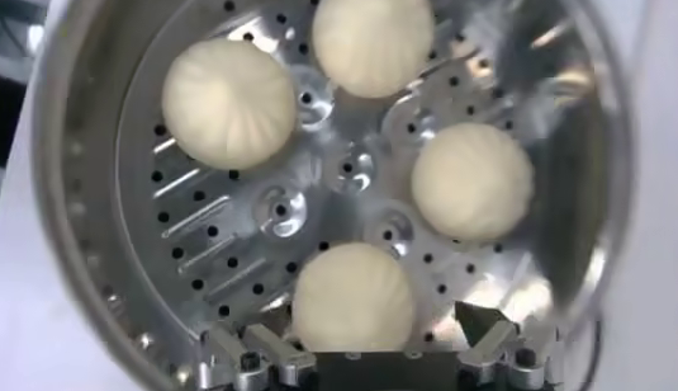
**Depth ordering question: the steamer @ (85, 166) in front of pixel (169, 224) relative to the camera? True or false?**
true

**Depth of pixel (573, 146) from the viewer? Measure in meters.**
0.248 m

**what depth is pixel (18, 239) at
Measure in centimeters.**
38.9 cm

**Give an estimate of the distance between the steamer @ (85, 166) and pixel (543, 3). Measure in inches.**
10.6 in

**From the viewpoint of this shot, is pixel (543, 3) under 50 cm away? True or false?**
true

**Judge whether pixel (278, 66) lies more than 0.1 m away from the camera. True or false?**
true

